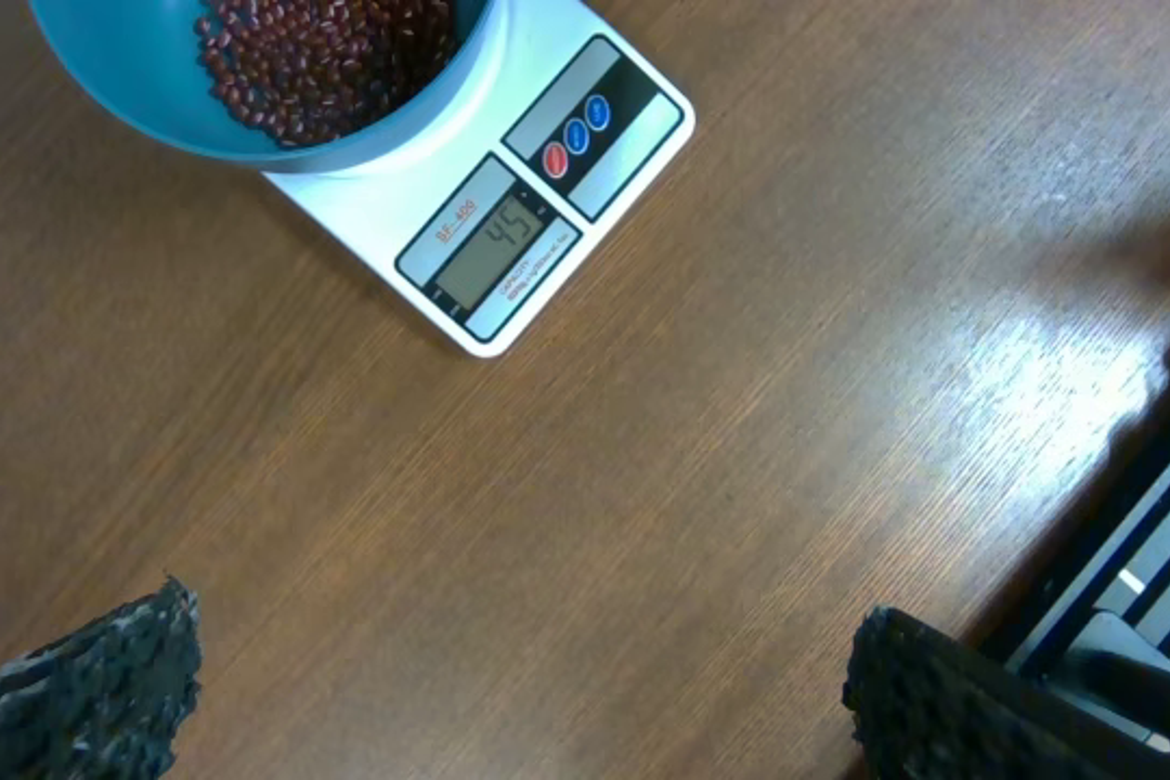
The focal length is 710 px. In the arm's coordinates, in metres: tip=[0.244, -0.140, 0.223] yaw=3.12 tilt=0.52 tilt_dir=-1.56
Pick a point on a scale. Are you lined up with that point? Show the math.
Scale: at (475, 215)
Where the gripper would land: (543, 498)
Error right in the picture: about -0.032 m
Error up in the picture: about 0.126 m
Picture right, in the arm's axes = (cos(yaw), sin(yaw)) = (cos(3.12), sin(3.12)) = (-1.000, 0.022)
Picture up, in the arm's axes = (-sin(yaw), cos(yaw)) = (-0.022, -1.000)
Move = error right * picture right + error up * picture up = -0.032 * (-1.000, 0.022) + 0.126 * (-0.022, -1.000) = (0.029, -0.127) m
New position = tip + move = (0.244, -0.140) + (0.029, -0.127) = (0.273, -0.267) m
Distance to move = sqrt(0.029^2 + (-0.127)^2) = 0.130 m
Lined up (within 0.02 m)? 0.130 >= 0.02, so no
